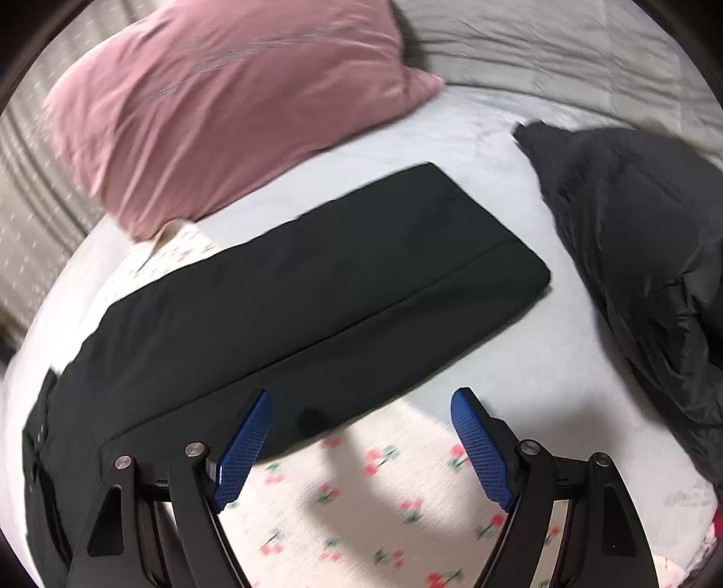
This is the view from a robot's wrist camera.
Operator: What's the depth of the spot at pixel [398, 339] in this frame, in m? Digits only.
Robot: 0.144
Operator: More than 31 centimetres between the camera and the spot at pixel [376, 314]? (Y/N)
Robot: N
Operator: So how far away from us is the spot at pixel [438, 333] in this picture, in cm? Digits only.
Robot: 14.2
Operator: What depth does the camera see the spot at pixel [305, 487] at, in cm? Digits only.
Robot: 12.4
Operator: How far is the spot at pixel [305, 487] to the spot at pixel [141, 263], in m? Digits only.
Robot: 0.381
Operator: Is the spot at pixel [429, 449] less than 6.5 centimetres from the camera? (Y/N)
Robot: N
